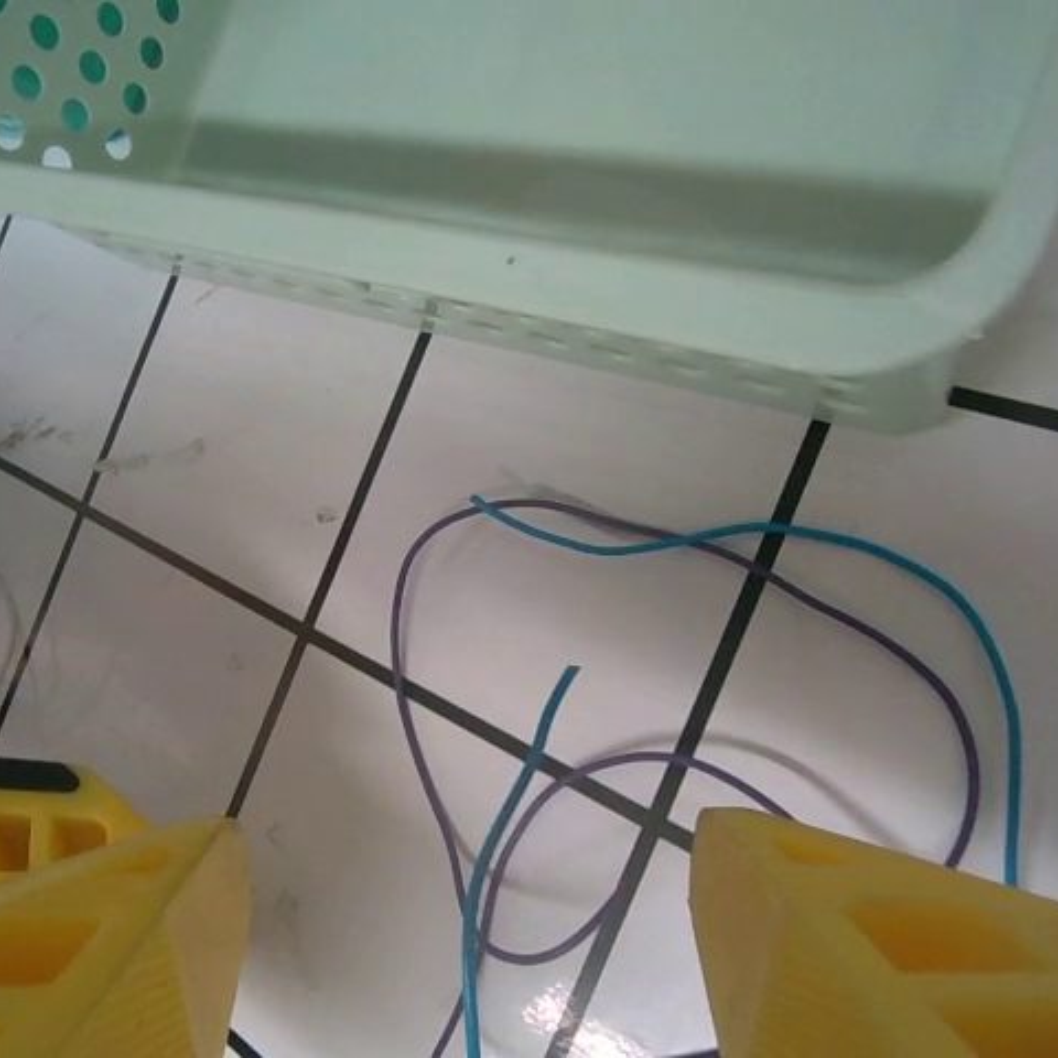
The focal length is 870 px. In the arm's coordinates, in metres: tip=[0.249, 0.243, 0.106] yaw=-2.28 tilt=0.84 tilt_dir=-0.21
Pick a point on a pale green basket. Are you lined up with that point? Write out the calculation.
Pale green basket: at (516, 133)
Going straight down, the gripper lands at: (689, 810)
Gap right in the image: about -0.028 m
Gap up in the image: about 0.165 m
Image right, in the arm's axes = (cos(yaw), sin(yaw)) = (cos(-2.28), sin(-2.28)) = (-0.651, -0.759)
Image up, in the arm's axes = (-sin(yaw), cos(yaw)) = (0.759, -0.651)
Move = gap right * image right + gap up * image up = -0.028 * (-0.651, -0.759) + 0.165 * (0.759, -0.651) = (0.143, -0.086) m
New position = tip + move = (0.249, 0.243) + (0.143, -0.086) = (0.392, 0.157) m
Length of the move = sqrt(0.143^2 + (-0.086)^2) = 0.167 m
Lined up (within 0.02 m)? 0.167 >= 0.02, so no
